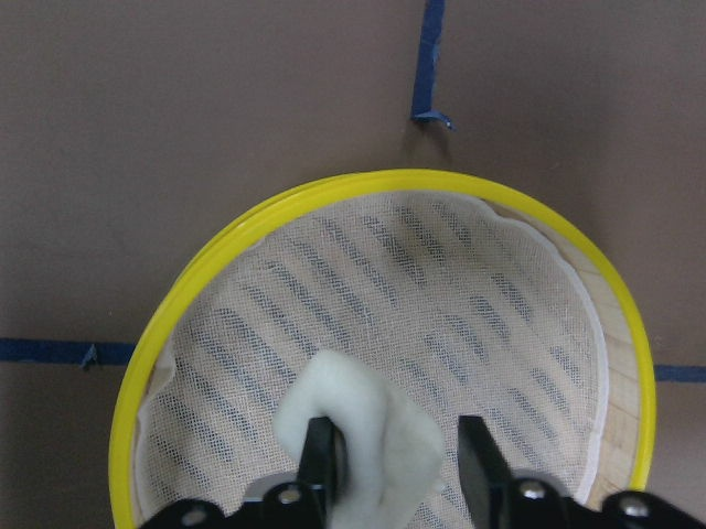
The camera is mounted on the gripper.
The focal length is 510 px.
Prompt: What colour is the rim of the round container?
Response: Yellow

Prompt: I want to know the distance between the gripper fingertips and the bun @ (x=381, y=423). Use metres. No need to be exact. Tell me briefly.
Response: That's about 0.01 meters.

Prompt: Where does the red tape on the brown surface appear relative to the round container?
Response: The tape is blue, not red

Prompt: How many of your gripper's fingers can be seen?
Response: Two of your gripper's fingers are visible.

